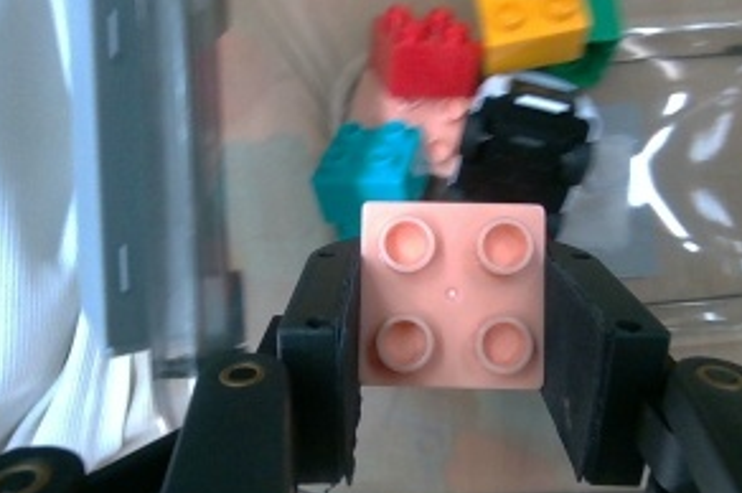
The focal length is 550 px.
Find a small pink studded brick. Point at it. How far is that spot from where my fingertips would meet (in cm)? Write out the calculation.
Where the fingertips would meet: pixel (436, 292), depth: about 11.2 cm
Small pink studded brick: pixel (451, 268), depth: about 10.4 cm
Ahead = object depth - fingertip depth = 10.4 - 11.2 = -0.8 cm
Right of the fingertips: about 0.2 cm
Down from the fingertips: about -0.5 cm
Straight-line distance = sqrt(ahead^2 + right^2 + down^2) = sqrt((-0.8)^2 + 0.2^2 + (-0.5)^2) = 1.0 cm
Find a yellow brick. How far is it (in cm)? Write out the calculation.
Position in the image: (534, 13)
Edges: (479, 17), (585, 3)
Span in the image = sqrt((585 - 479)^2 + (17 - 3)^2) = 107 px
Actual span: about 3.3 cm
Depth = focal length * actual span / span in the image = 550 * 3.3 / 107 = 17.0 cm
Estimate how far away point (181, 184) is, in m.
0.119
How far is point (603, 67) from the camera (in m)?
0.206
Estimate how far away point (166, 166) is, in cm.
11.8
